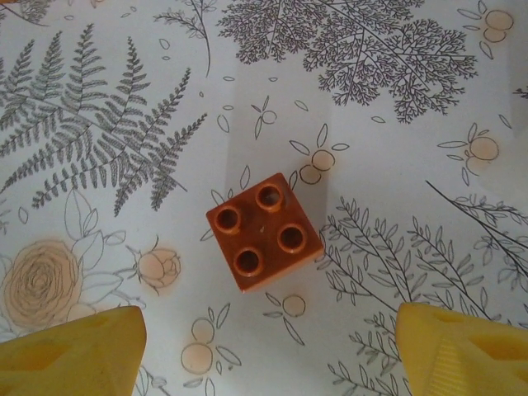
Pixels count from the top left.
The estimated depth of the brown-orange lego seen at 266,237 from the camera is 10.9 cm.
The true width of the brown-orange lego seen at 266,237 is 3.1 cm.
